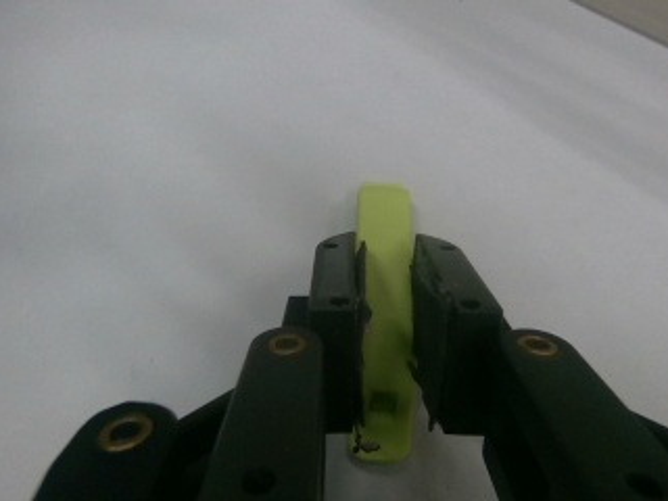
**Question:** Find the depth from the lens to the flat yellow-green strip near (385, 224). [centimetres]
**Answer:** 9.8 cm

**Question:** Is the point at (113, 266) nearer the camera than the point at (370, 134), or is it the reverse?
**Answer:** the point at (113, 266)

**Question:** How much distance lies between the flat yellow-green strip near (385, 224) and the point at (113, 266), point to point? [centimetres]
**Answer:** 7.0 cm

